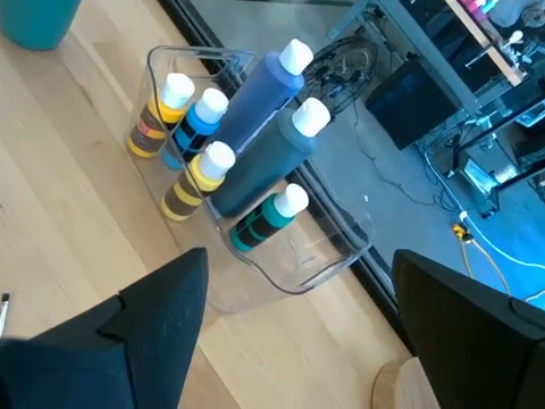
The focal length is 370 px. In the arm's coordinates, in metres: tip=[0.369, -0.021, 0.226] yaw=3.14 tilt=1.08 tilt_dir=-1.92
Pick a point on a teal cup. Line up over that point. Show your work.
Teal cup: at (33, 21)
Where the gripper would land: (109, 383)
Gap right in the picture ≈ -0.153 m
Gap up in the picture ≈ 0.293 m
Picture right, in the arm's axes = (cos(yaw), sin(yaw)) = (cos(3.14), sin(3.14)) = (-1.000, 0.002)
Picture up, in the arm's axes = (-sin(yaw), cos(yaw)) = (-0.002, -1.000)
Move = gap right · picture right + gap up · picture up = -0.153 · (-1.000, 0.002) + 0.293 · (-0.002, -1.000) = (0.152, -0.293) m
Goal = tip + move = (0.369, -0.021) + (0.152, -0.293) = (0.521, -0.314) m
Length of the move = √(0.152² + (-0.293)²) = 0.330 m
Already lined up (within 0.02 m)? 0.330 ≥ 0.02, so no
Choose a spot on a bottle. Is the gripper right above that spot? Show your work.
Bottle: at (285, 145)
Where the gripper would land: (109, 383)
Gap right in the picture ≈ 0.079 m
Gap up in the picture ≈ 0.184 m
Picture right, in the arm's axes = (cos(yaw), sin(yaw)) = (cos(3.14), sin(3.14)) = (-1.000, 0.002)
Picture up, in the arm's axes = (-sin(yaw), cos(yaw)) = (-0.002, -1.000)
Move = gap right · picture right + gap up · picture up = 0.079 · (-1.000, 0.002) + 0.184 · (-0.002, -1.000) = (-0.079, -0.184) m
Goal = tip + move = (0.369, -0.021) + (-0.079, -0.184) = (0.290, -0.205) m
Length of the move = √((-0.079)² + (-0.184)²) = 0.200 m
Lined up (within 0.02 m)? 0.200 ≥ 0.02, so no
